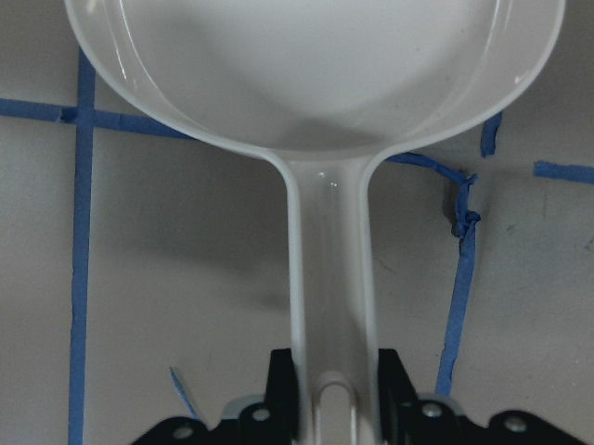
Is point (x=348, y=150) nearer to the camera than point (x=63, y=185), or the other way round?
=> Point (x=348, y=150).
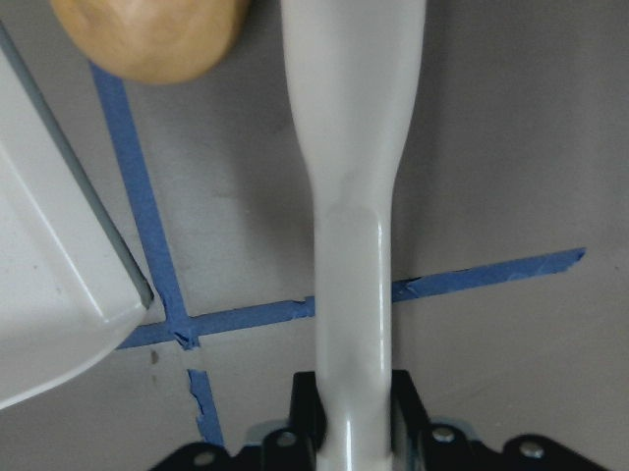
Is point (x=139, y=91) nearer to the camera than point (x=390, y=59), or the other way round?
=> Point (x=390, y=59).
